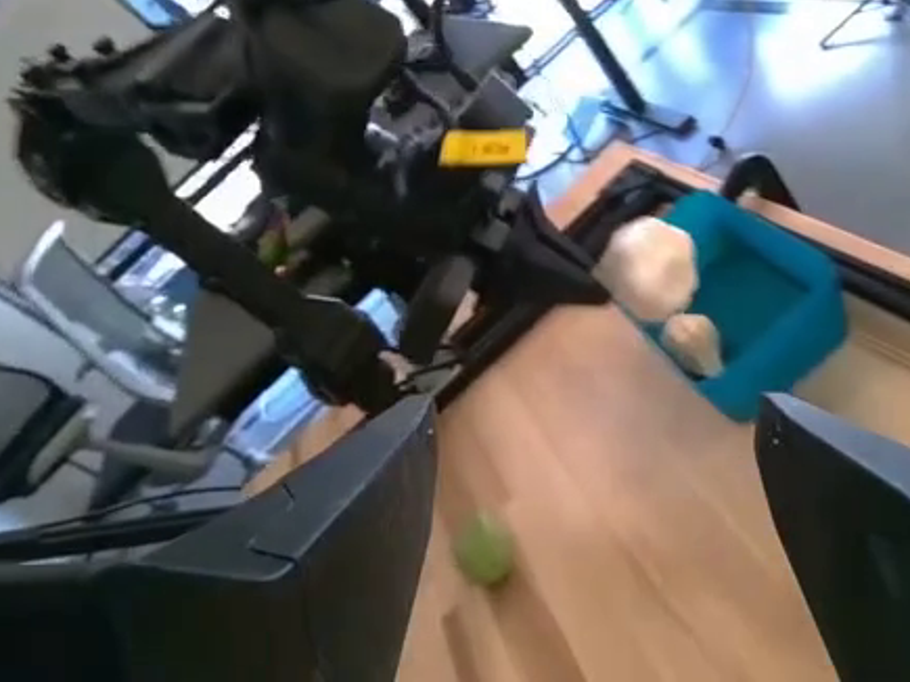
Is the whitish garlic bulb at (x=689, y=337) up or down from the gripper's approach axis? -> The gripper should go down.
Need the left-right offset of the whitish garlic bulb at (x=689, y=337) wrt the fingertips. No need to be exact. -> Estimate: 10 centimetres to the right.
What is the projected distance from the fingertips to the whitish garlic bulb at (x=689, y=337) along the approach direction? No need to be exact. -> Roughly 38 centimetres.
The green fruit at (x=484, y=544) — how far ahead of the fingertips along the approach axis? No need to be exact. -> Approx. 33 centimetres.
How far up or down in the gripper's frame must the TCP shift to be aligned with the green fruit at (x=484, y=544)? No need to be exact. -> You'd move 30 centimetres down.
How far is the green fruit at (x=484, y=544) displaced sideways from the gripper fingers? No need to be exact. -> From here, 6 centimetres to the left.
